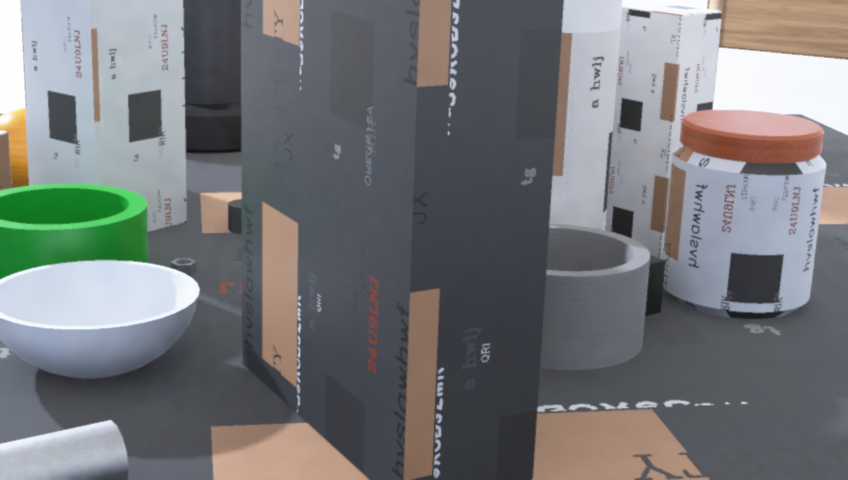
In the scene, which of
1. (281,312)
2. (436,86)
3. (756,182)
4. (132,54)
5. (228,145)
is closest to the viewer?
(436,86)

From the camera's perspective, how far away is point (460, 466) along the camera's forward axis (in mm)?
509

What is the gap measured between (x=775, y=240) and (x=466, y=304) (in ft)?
0.910

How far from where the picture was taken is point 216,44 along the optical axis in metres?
1.062

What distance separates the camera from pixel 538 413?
0.592 metres

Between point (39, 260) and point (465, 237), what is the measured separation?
288 millimetres

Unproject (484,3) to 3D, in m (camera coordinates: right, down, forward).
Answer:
(0.021, -0.082, 0.459)

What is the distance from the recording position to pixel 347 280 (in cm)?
52.0

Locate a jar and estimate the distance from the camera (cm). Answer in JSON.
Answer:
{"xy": [743, 213], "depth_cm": 70.2}

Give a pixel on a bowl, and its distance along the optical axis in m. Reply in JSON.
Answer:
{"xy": [95, 305], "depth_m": 0.664}

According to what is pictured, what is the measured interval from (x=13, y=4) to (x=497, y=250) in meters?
3.757

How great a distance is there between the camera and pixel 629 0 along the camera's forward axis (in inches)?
32.90

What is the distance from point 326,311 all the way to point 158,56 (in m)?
0.335

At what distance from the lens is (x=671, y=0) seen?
3.122m

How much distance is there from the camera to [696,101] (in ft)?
2.627

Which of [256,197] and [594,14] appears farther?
[594,14]

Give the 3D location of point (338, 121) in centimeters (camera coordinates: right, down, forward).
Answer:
(-3.3, -4.6, 51.2)

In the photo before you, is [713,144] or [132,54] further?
[132,54]

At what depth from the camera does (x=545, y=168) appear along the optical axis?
49.1 centimetres
